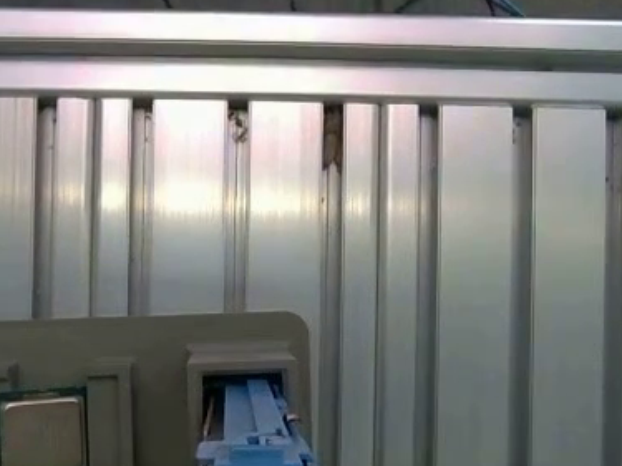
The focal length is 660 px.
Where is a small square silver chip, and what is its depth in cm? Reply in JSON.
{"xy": [40, 430], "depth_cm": 25.4}
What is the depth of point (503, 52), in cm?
27.5
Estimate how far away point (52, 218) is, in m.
0.276
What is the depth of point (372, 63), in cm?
27.7
